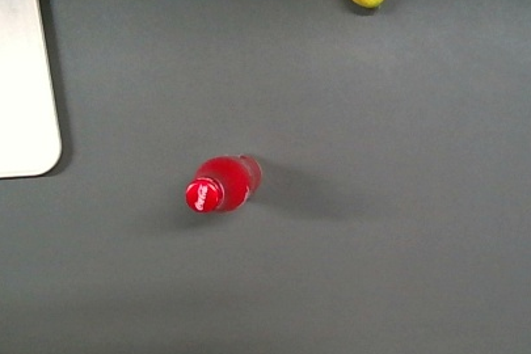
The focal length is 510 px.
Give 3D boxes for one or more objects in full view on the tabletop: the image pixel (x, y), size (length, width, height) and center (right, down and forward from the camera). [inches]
- red bottle: [222, 184]; [1.9, 1.8, 6.6]; [-1.2, 0.1, 20.2] in

